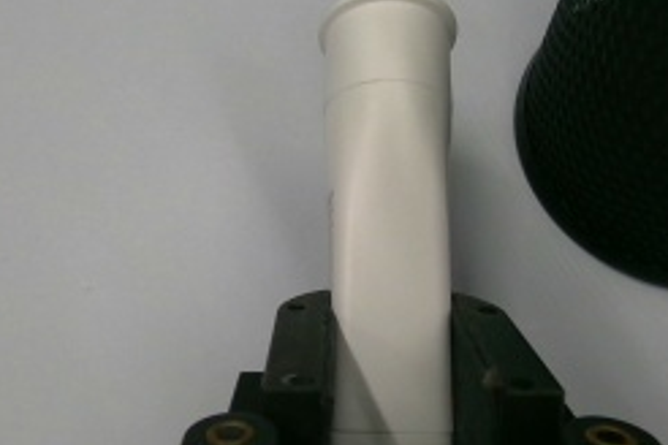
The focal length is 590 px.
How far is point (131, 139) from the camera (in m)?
0.153
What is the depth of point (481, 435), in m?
0.077
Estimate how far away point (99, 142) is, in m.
0.153
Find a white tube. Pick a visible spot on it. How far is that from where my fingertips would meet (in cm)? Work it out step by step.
Where the fingertips would meet: pixel (374, 329), depth ≈ 11.2 cm
White tube: pixel (386, 256), depth ≈ 9.2 cm
Ahead = object depth − fingertip depth = 9.2 − 11.2 = -2.0 cm
Right of the fingertips ≈ 0.0 cm
Down from the fingertips ≈ -1.3 cm
Total distance = √(ahead² + right² + down²) = √((-2.0)² + 0.0² + (-1.3)²) = 2.4 cm
